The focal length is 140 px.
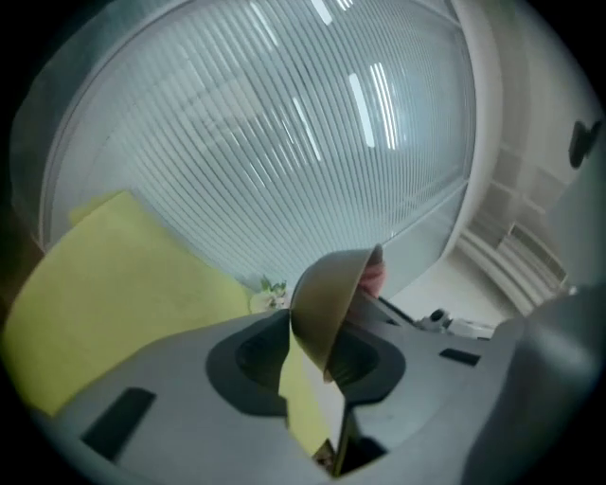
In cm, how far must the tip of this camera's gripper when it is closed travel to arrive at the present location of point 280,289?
39.3

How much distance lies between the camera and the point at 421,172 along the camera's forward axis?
0.504 metres

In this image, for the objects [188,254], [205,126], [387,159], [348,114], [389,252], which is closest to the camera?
[205,126]

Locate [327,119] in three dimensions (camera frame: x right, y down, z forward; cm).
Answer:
(6.2, -31.7, 30.3)

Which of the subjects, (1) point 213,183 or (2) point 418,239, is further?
(2) point 418,239

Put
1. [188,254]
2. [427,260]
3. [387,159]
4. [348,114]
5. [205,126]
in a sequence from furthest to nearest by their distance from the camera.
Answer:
[427,260] > [387,159] > [188,254] > [348,114] > [205,126]

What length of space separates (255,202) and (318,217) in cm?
20.9

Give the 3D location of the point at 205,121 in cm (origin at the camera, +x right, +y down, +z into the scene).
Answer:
(-21.6, -26.7, 22.5)

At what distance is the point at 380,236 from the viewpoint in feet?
2.109

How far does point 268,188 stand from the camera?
36.5 cm

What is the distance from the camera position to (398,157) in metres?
0.427

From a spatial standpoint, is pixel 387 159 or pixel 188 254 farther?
pixel 387 159

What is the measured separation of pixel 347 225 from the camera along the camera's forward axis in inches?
21.04

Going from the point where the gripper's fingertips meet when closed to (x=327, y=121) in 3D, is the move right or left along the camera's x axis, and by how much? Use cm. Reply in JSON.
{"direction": "right", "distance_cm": 5.4}

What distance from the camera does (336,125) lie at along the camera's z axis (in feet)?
1.043

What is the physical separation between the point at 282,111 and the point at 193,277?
0.476 metres

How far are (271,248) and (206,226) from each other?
0.696 ft

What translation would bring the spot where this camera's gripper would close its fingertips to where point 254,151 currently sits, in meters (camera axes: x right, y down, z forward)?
(-0.126, -0.271, 0.191)

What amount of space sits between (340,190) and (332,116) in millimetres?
218

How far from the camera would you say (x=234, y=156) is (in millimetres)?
293

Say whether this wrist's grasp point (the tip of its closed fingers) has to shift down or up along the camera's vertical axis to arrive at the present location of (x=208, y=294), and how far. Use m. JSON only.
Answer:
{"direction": "down", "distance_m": 0.092}

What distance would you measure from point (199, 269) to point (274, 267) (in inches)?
10.03

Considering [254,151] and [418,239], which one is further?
[418,239]

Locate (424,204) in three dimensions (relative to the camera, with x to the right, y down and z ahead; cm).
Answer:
(66.4, -20.5, 63.3)

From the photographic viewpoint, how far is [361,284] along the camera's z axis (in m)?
0.146

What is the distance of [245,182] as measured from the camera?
0.337 meters

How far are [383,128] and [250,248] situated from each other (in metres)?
0.580
